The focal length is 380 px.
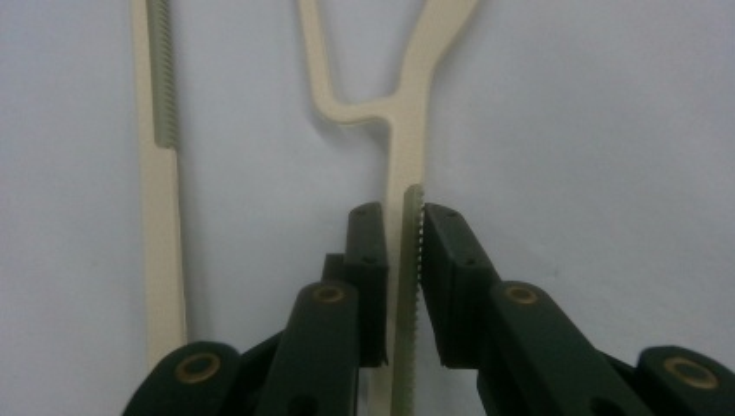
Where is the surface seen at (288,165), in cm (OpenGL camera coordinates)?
(-2.6, 1.4, -12.5)

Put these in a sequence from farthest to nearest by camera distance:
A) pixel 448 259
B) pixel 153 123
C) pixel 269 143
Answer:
pixel 269 143
pixel 153 123
pixel 448 259

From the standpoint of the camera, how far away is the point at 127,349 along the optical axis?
118 millimetres

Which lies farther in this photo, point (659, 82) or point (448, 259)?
point (659, 82)

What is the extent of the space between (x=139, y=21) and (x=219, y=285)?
0.086 m

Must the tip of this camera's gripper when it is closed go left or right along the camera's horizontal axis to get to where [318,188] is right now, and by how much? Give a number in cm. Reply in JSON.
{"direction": "left", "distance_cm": 2.5}

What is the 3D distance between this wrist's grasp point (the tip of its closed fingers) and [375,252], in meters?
0.038

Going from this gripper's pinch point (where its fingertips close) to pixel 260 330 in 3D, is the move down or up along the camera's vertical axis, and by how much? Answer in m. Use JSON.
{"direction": "down", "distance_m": 0.032}

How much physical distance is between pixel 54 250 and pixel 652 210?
197mm

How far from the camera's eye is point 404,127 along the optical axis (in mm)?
100

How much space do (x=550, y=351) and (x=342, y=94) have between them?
10.1cm

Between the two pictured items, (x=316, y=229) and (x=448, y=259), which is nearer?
(x=448, y=259)

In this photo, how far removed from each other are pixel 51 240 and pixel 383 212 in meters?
0.111

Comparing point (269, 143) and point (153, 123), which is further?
point (269, 143)

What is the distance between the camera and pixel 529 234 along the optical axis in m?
0.122

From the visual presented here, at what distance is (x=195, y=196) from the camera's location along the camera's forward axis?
123mm

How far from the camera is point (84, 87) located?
0.129 meters

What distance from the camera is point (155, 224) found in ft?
0.331

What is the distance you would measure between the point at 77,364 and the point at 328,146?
10.6 cm

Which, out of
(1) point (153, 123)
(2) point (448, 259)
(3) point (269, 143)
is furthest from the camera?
(3) point (269, 143)

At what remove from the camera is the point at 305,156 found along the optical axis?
125mm

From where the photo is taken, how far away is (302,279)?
0.396ft

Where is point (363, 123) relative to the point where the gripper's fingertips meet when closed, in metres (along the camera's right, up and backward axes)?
(-0.010, 0.032, -0.002)

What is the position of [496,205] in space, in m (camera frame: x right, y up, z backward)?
(0.043, 0.001, -0.124)

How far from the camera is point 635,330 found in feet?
0.389

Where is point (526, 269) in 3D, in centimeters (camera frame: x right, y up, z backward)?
(5.1, -2.0, -12.1)

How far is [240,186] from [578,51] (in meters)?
0.125
